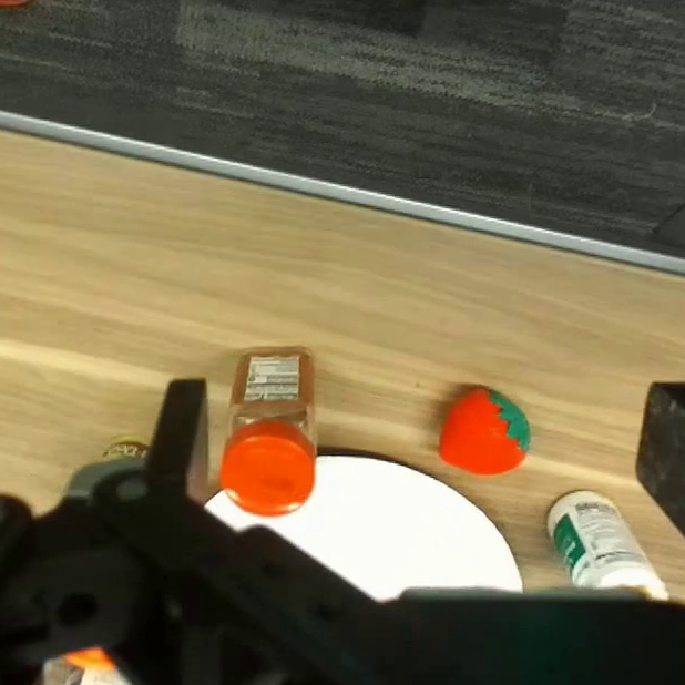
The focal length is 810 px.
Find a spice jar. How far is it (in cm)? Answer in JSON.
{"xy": [271, 429], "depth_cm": 36.8}
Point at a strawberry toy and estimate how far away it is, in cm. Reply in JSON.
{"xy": [483, 431], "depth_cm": 43.1}
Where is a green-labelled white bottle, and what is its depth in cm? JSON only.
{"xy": [601, 542], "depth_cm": 43.3}
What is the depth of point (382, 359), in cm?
46.1
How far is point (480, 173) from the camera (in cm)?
149.3
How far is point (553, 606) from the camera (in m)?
0.094
